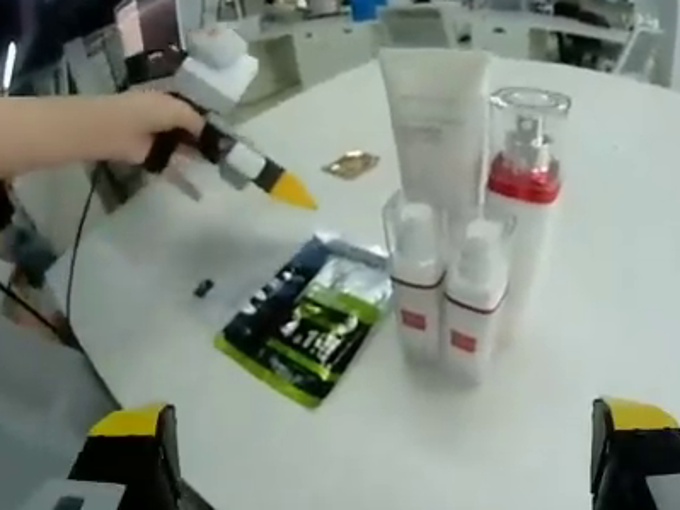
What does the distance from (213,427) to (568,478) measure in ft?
0.77

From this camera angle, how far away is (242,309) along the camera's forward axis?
1.024ft

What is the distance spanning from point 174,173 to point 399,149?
24.6 cm

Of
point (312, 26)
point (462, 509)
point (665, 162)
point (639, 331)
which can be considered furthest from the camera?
point (312, 26)

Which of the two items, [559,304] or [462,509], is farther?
[559,304]

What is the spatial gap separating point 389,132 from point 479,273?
446 mm

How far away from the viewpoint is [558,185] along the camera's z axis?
0.15m

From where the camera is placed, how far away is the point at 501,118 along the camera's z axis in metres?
0.15

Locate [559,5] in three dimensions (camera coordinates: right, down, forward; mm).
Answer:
(2343, -2801, 2752)

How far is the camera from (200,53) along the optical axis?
266mm

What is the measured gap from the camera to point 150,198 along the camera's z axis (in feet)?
1.82

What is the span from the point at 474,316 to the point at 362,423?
0.10m

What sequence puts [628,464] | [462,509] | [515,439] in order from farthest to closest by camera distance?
[515,439] > [462,509] > [628,464]

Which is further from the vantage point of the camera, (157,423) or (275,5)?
(275,5)

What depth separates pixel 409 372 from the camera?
0.23m

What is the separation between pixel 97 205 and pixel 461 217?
1966 millimetres

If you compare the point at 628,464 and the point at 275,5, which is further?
the point at 275,5

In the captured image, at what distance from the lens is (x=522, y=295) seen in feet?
0.65

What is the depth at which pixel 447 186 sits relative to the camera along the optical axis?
19.2 cm

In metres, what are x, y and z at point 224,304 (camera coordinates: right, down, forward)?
(-0.109, 0.046, 0.324)

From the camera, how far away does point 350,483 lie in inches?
7.25

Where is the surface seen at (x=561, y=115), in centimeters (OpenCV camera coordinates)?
(9.7, -6.3, 13.1)

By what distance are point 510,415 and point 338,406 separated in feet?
0.37
